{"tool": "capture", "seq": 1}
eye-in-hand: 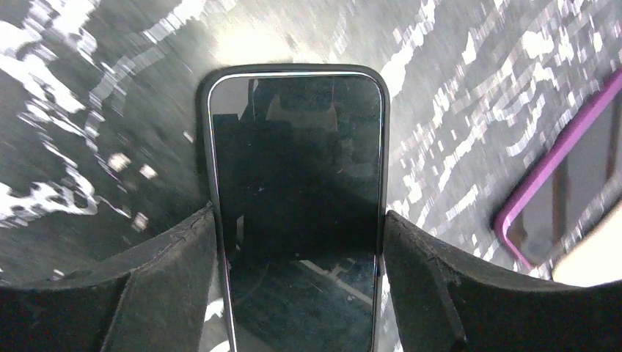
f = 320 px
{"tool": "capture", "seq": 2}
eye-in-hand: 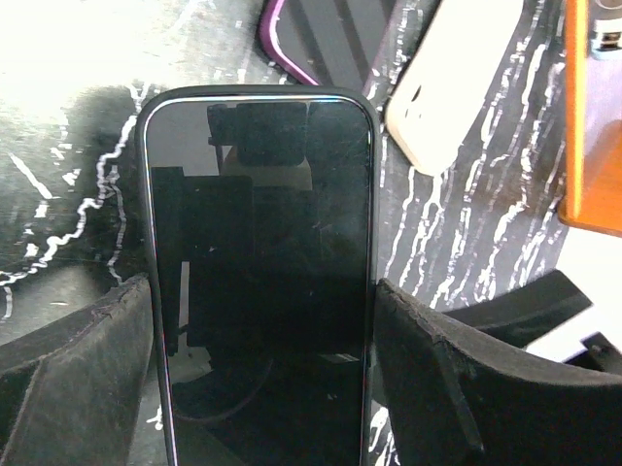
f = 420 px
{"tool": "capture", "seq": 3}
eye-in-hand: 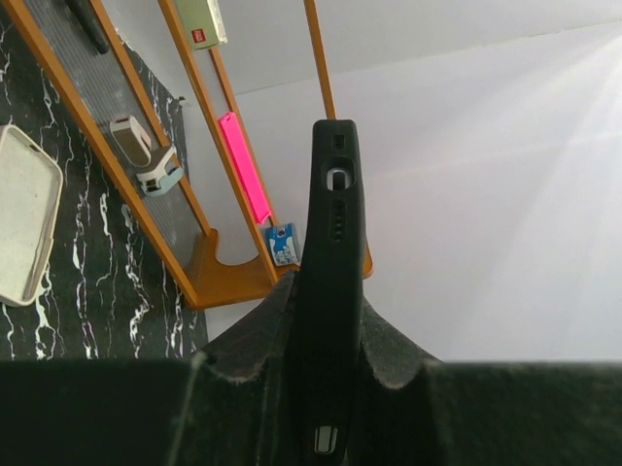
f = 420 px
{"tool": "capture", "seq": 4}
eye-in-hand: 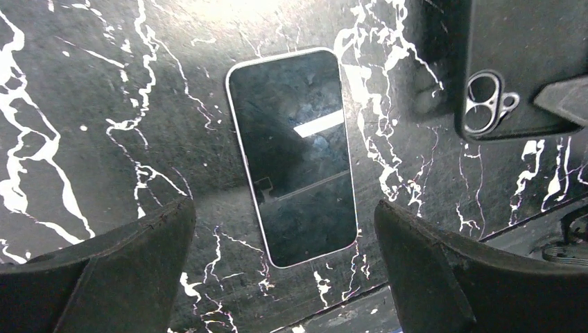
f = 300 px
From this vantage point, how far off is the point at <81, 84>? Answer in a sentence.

The camera sees the point at <81, 84> at a depth of 6.3 in.

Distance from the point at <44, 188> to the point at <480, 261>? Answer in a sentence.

The direct distance between the point at <480, 261> and the point at <44, 188> works out to 8.5 in.

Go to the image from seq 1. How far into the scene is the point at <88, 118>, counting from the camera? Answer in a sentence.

The point at <88, 118> lies at roughly 4.8 in from the camera.

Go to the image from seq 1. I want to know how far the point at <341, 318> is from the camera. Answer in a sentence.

In camera coordinates, the point at <341, 318> has a depth of 6.2 in.

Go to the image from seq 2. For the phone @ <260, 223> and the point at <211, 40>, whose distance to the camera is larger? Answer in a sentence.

In terms of distance to the camera, between the phone @ <260, 223> and the point at <211, 40> the larger belongs to the point at <211, 40>.

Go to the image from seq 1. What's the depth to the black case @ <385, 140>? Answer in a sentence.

The depth of the black case @ <385, 140> is 5.4 in.

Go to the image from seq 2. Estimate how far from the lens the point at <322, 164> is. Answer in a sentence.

The estimated depth of the point at <322, 164> from the camera is 5.2 in.

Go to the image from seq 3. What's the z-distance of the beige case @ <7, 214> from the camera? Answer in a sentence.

The beige case @ <7, 214> appears at a camera distance of 14.2 in.

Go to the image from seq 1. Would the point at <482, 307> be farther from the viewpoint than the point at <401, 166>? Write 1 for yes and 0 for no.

0

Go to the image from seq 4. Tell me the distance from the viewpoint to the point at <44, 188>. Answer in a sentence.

The estimated depth of the point at <44, 188> from the camera is 6.8 in.

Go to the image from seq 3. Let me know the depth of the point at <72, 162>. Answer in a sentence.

Along the camera's viewing axis, the point at <72, 162> is 18.4 in out.

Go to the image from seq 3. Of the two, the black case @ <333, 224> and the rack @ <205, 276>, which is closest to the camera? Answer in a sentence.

For the black case @ <333, 224> versus the rack @ <205, 276>, closer to the camera is the black case.

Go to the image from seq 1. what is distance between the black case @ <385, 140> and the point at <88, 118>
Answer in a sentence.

The 3D distance between the black case @ <385, 140> and the point at <88, 118> comes to 4.7 in.

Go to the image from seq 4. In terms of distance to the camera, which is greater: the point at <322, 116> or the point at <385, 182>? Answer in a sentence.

Of the point at <322, 116> and the point at <385, 182>, the more remote from the camera is the point at <385, 182>.

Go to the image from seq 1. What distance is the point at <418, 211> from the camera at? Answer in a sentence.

The camera sees the point at <418, 211> at a depth of 7.6 in.

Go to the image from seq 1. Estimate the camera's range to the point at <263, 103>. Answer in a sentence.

Along the camera's viewing axis, the point at <263, 103> is 5.0 in out.

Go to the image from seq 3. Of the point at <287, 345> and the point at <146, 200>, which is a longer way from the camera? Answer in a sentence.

Between the point at <287, 345> and the point at <146, 200>, the one lying at greater depth is the point at <146, 200>.

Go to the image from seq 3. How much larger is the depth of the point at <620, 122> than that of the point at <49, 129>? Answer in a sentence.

Taking the point at <49, 129> as the reference, the point at <620, 122> is farther away by 12.8 in.

